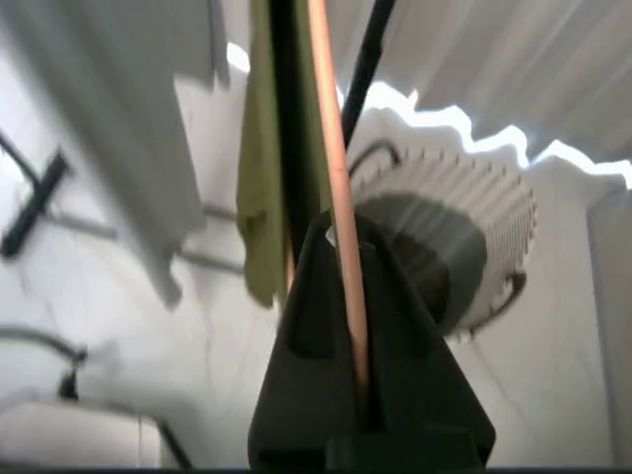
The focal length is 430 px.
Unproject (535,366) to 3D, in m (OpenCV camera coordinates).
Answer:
(0.581, 0.344, 1.127)

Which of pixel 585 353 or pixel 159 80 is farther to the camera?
pixel 585 353

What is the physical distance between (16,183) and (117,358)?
568mm

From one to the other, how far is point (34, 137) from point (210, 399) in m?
0.89

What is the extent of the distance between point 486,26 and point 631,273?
794 mm

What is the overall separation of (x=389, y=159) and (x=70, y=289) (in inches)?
33.04

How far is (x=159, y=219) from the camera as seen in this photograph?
707 mm

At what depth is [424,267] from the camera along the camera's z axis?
1101 mm

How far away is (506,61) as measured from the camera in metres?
1.15

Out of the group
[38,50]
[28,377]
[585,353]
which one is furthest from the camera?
[585,353]

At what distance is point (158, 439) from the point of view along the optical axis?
0.73 meters

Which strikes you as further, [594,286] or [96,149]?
[594,286]

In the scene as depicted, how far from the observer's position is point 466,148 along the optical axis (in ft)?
4.56

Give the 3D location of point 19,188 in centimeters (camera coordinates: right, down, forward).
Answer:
(-80.4, -13.0, 112.3)

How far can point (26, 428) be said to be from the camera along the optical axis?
70.1 cm

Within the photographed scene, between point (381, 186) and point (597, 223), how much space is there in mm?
915

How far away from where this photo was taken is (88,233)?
3.622 ft

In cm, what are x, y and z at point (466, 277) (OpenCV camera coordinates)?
(33.7, 8.9, 95.5)

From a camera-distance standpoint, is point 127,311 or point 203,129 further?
point 203,129

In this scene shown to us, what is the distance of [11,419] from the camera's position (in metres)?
0.70

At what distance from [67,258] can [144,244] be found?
57.6 cm

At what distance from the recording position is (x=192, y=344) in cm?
104.2

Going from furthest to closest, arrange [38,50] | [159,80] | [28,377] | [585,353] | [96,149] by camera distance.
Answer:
[585,353] > [28,377] > [159,80] > [96,149] > [38,50]
